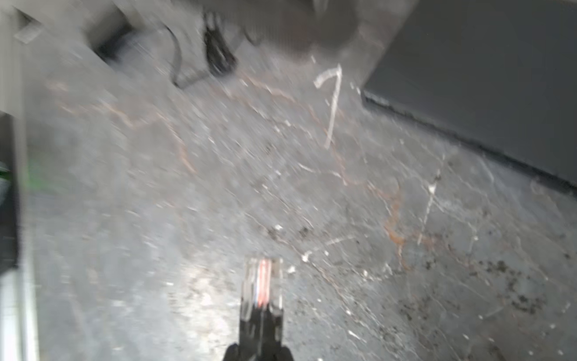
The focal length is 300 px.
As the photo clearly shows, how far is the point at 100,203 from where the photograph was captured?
26.6 centimetres

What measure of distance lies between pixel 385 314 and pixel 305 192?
92 millimetres

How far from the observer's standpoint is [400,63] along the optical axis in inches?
8.43

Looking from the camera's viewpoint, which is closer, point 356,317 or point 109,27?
point 356,317

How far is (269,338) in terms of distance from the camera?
0.082 meters

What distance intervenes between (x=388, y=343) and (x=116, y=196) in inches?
9.80

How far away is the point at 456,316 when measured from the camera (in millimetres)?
178

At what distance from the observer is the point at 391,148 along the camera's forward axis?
0.724 feet

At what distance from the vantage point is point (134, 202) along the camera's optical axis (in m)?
0.257

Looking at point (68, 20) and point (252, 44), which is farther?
point (68, 20)

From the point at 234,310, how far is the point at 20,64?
1.458 ft

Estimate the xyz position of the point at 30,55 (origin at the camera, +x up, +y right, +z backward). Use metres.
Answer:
(0.161, -0.355, -0.380)

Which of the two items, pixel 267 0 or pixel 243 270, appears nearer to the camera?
pixel 267 0

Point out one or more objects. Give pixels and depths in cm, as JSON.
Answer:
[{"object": "switch", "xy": [541, 86], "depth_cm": 18.8}, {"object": "plug", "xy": [263, 285], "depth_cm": 8.6}]

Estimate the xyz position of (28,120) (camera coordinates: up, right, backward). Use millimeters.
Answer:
(69, -317, -334)

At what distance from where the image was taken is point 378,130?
228mm

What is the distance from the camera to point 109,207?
0.262 metres

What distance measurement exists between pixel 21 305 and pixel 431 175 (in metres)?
0.362
